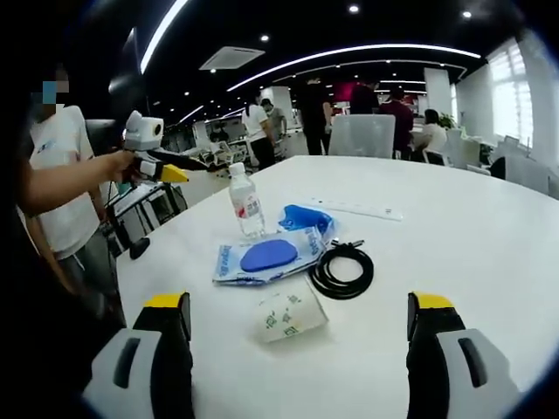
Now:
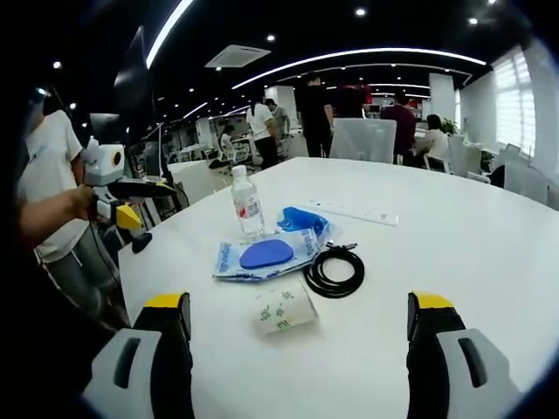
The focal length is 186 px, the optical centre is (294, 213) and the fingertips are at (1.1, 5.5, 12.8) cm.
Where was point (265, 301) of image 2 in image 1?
[269, 306]
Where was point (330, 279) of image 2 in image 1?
[338, 279]
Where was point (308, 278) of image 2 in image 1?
[314, 279]
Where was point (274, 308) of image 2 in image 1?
[280, 314]
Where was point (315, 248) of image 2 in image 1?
[320, 247]
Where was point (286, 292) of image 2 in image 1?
[292, 296]
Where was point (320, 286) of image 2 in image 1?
[328, 287]
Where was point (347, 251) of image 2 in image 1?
[354, 249]
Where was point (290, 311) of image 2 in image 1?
[297, 316]
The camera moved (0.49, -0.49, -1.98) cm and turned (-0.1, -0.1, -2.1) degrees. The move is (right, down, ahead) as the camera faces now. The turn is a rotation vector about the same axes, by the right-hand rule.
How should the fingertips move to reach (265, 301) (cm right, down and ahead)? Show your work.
Match in image 1: (269, 306)
Lens distortion: small
Without the rotation = (269, 306) rotated by (0.1, 0.1, 2.1) degrees = (266, 305)
Parallax in y = 305 − 301 = 4 px, too small to triangulate
Estimated depth ≈ 23.1 cm
Right of the camera ≈ -4.0 cm
Down from the camera ≈ 12.0 cm
Offset = (right, down, depth) − fingertips = (-4.0, 12.0, 23.1) − (1.1, 5.5, 12.8) = (-5.1, 6.5, 10.3) cm
Between the fingers? no
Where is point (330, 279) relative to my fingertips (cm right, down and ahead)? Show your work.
Match in image 1: (338, 279)
Lens distortion: small
Without the rotation = (338, 279) rotated by (0.1, 0.1, 2.1) degrees = (336, 280)
Parallax in x = 336 − 330 = 6 px, too small to triangulate
Estimated depth ≈ 30.6 cm
Right of the camera ≈ 6.4 cm
Down from the camera ≈ 11.5 cm
Offset = (right, down, depth) − fingertips = (6.4, 11.5, 30.6) − (1.1, 5.5, 12.8) = (5.3, 6.0, 17.8) cm
Between the fingers? no
